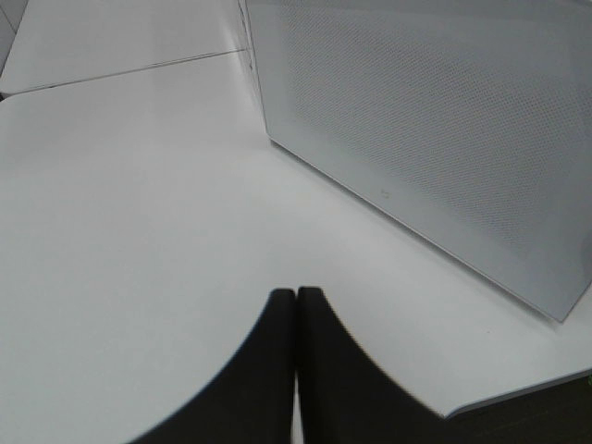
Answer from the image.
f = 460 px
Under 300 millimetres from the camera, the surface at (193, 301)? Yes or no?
no

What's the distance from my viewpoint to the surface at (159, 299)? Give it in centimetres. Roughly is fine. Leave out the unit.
42

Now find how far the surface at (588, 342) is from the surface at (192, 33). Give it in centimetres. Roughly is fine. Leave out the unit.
70

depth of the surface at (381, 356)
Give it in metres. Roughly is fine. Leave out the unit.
0.37

